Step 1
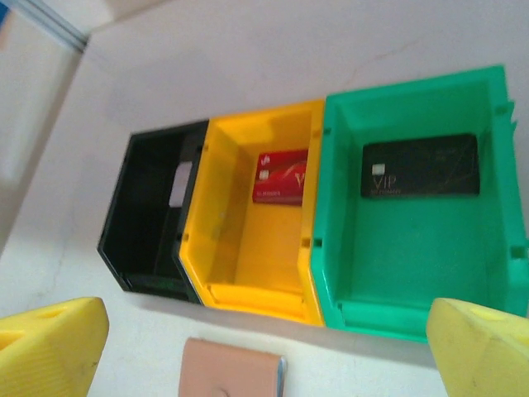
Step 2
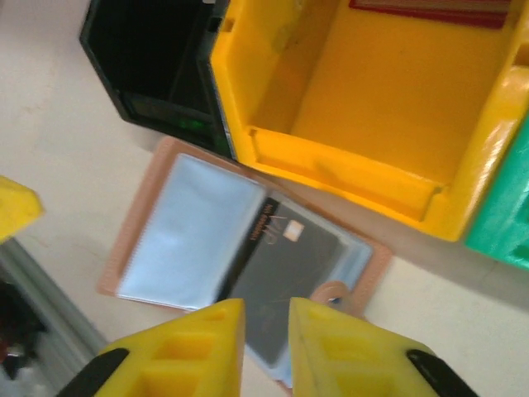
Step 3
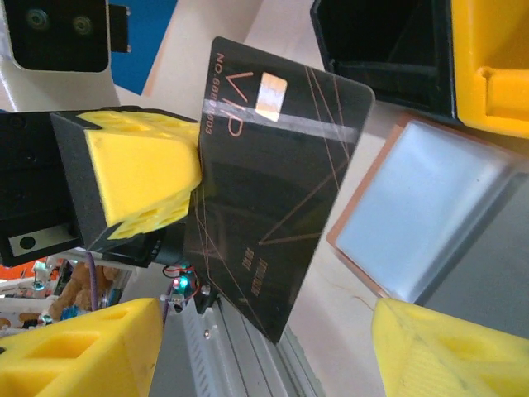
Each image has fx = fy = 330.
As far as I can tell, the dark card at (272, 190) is 9 centimetres from the camera.
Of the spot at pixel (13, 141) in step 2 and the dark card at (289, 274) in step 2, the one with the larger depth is the spot at pixel (13, 141) in step 2.
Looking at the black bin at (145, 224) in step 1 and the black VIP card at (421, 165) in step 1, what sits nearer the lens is the black VIP card.
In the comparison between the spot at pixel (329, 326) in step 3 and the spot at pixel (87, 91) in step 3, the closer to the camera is the spot at pixel (87, 91) in step 3.
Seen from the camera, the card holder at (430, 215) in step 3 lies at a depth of 18 centimetres.
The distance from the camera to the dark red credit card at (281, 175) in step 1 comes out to 34 centimetres.
